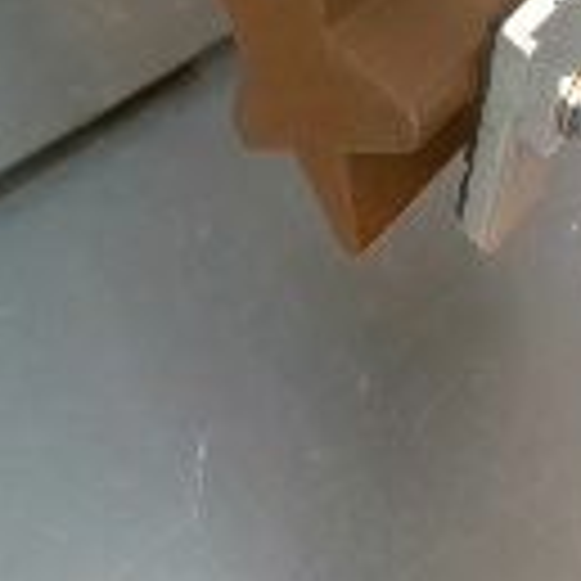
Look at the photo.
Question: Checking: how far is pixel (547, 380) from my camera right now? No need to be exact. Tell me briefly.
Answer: Somewhere near 188mm.

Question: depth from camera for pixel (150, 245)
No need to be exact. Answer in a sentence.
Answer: The depth is 209mm.

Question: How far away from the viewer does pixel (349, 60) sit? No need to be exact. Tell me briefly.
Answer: 112mm, roughly.

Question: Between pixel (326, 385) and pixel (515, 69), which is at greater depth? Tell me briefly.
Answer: Farther: pixel (326, 385)

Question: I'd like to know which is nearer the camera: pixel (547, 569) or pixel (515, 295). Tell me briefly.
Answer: Looks like pixel (547, 569).

